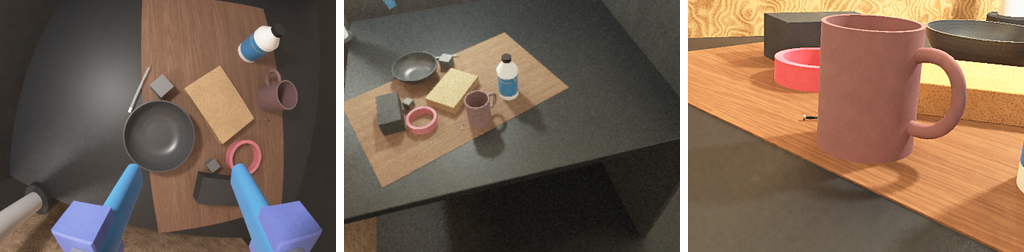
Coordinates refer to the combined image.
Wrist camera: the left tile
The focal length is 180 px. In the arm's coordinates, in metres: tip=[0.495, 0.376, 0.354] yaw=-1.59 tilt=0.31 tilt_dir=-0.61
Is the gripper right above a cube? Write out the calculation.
Cube: pixel (161, 86)
Going straight down, the gripper lands at: (165, 141)
Error right in the image ≈ -0.012 m
Error up in the image ≈ 0.120 m
Image right, in the arm's axes = (cos(yaw), sin(yaw)) = (cos(-1.59), sin(-1.59)) = (-0.019, -1.000)
Image up, in the arm's axes = (-sin(yaw), cos(yaw)) = (1.000, -0.019)
Move = error right × image right + error up × image up = -0.012 × (-0.019, -1.000) + 0.120 × (1.000, -0.019) = (0.120, 0.010) m
Target = tip + move = (0.495, 0.376) + (0.120, 0.010) = (0.615, 0.386) m
Distance to move = √(0.120² + 0.010²) = 0.120 m
Lined up (within 0.02 m)? 0.120 ≥ 0.02, so no
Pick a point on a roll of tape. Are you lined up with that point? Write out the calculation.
Roll of tape: pixel (255, 152)
Going straight down, the gripper lands at: (165, 141)
Error right in the image ≈ 0.232 m
Error up in the image ≈ -0.036 m
Image right, in the arm's axes = (cos(yaw), sin(yaw)) = (cos(-1.59), sin(-1.59)) = (-0.019, -1.000)
Image up, in the arm's axes = (-sin(yaw), cos(yaw)) = (1.000, -0.019)
Move = error right × image right + error up × image up = 0.232 × (-0.019, -1.000) + (-0.036) × (1.000, -0.019) = (-0.040, -0.231) m
Target = tip + move = (0.495, 0.376) + (-0.040, -0.231) = (0.455, 0.145) m
Distance to move = √((-0.040)² + (-0.231)²) = 0.234 m
Lined up (within 0.02 m)? 0.234 ≥ 0.02, so no
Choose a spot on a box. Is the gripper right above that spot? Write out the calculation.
Box: pixel (218, 104)
Going straight down, the gripper lands at: (165, 141)
Error right in the image ≈ 0.119 m
Error up in the image ≈ 0.084 m
Image right, in the arm's axes = (cos(yaw), sin(yaw)) = (cos(-1.59), sin(-1.59)) = (-0.019, -1.000)
Image up, in the arm's axes = (-sin(yaw), cos(yaw)) = (1.000, -0.019)
Move = error right × image right + error up × image up = 0.119 × (-0.019, -1.000) + 0.084 × (1.000, -0.019) = (0.082, -0.121) m
Target = tip + move = (0.495, 0.376) + (0.082, -0.121) = (0.577, 0.255) m
Distance to move = √(0.082² + (-0.121)²) = 0.146 m
Lined up (within 0.02 m)? 0.146 ≥ 0.02, so no
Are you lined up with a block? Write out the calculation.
Block: pixel (212, 164)
Going straight down, the gripper lands at: (165, 141)
Error right in the image ≈ 0.106 m
Error up in the image ≈ -0.055 m
Image right, in the arm's axes = (cos(yaw), sin(yaw)) = (cos(-1.59), sin(-1.59)) = (-0.019, -1.000)
Image up, in the arm's axes = (-sin(yaw), cos(yaw)) = (1.000, -0.019)
Move = error right × image right + error up × image up = 0.106 × (-0.019, -1.000) + (-0.055) × (1.000, -0.019) = (-0.057, -0.105) m
Target = tip + move = (0.495, 0.376) + (-0.057, -0.105) = (0.438, 0.271) m
Distance to move = √((-0.057)² + (-0.105)²) = 0.119 m
Lined up (within 0.02 m)? 0.119 ≥ 0.02, so no
